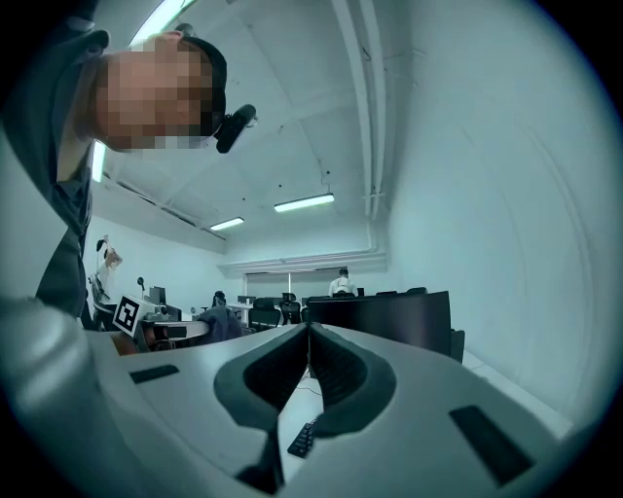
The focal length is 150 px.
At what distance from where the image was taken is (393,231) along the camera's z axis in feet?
9.219

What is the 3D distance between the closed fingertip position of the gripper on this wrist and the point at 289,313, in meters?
3.023

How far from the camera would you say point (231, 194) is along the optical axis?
305.2 cm

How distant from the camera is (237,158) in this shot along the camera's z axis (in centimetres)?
216.4

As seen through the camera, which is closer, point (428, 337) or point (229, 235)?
point (428, 337)

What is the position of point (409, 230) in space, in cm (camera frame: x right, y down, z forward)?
(146.6, -31.8, 192.2)

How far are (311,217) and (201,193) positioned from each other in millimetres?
2824

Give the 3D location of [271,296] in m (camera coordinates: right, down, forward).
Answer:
(-1.211, 1.394, 4.391)

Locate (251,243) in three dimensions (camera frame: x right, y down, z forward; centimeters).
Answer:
(-180.8, -24.2, 436.9)

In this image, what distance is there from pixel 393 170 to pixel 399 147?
57.4 centimetres

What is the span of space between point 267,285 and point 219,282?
1619 millimetres

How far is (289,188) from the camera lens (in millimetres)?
2993

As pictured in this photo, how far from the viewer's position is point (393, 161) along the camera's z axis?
200.9cm

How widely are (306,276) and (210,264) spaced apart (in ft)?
10.087

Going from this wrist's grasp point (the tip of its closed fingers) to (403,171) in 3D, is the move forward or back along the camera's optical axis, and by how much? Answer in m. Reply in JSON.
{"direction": "forward", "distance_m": 1.620}

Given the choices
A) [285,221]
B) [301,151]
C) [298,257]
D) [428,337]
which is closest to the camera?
[428,337]

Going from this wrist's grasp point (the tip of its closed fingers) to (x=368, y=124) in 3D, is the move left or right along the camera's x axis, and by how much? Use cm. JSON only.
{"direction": "right", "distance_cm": 62.3}

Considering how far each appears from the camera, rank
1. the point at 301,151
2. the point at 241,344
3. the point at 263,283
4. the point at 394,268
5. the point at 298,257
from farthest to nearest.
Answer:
1. the point at 263,283
2. the point at 298,257
3. the point at 394,268
4. the point at 301,151
5. the point at 241,344

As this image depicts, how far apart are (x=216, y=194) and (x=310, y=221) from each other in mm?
2421

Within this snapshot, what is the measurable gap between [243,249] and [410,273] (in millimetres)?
4406

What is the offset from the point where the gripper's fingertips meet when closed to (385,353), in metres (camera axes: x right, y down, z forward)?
(0.045, -0.002, -0.047)

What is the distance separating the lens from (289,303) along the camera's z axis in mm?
2896

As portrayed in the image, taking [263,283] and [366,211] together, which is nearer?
[366,211]

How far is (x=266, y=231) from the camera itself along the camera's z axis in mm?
4272

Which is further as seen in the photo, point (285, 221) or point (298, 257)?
point (285, 221)

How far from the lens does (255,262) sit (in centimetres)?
410.2

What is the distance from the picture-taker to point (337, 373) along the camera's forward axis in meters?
0.073
